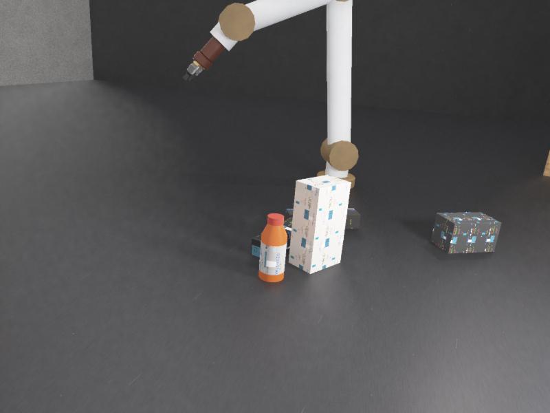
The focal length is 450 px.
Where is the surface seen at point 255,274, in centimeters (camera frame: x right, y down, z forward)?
(-3.8, 13.1, 85.6)

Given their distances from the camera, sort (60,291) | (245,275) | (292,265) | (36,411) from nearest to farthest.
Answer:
(36,411) < (60,291) < (245,275) < (292,265)

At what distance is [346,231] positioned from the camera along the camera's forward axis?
1.107m

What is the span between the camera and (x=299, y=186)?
0.857 m

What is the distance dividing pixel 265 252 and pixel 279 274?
0.053m

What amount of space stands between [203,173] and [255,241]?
2.135 feet

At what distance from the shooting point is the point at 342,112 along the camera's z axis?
4.566 ft

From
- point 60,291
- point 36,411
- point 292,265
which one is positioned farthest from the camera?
point 292,265

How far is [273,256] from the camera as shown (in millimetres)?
816

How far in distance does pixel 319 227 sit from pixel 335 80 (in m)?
0.671

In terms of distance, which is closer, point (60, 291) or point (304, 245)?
point (60, 291)

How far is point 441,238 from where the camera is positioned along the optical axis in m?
1.045

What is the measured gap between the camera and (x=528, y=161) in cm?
217.3

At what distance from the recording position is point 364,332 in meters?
0.703

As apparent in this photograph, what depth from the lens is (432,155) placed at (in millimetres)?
2139

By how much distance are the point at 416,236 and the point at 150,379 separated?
76.0 centimetres

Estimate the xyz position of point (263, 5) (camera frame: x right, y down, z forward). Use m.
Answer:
(-0.032, -0.561, 1.246)

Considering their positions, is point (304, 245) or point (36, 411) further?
point (304, 245)

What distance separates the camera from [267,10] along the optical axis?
1.248 meters

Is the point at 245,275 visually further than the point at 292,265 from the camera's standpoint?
No

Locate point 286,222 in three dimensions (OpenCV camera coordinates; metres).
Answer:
(0.026, 0.037, 1.027)

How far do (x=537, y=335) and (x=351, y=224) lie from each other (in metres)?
0.487

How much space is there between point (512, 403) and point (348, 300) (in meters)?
0.292
